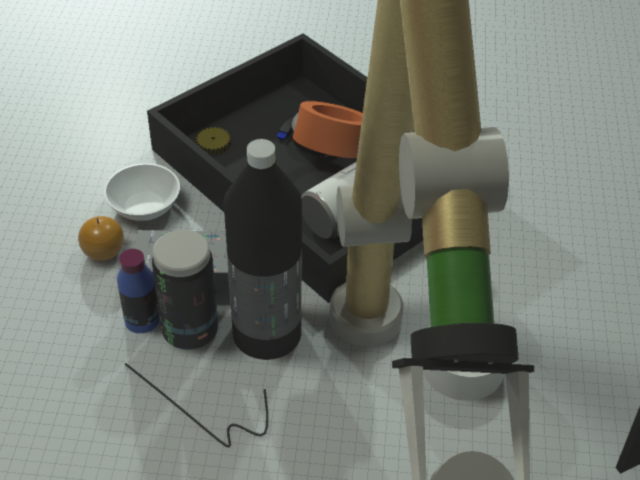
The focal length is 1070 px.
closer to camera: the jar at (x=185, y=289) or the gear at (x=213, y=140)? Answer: jar
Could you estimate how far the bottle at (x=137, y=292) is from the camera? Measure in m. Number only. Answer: 1.30
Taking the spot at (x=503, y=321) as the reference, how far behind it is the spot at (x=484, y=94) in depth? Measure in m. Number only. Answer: 0.33
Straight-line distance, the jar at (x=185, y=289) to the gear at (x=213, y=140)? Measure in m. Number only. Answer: 0.40
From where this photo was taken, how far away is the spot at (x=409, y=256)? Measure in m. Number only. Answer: 1.46
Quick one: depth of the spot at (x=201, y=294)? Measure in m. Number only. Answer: 1.27
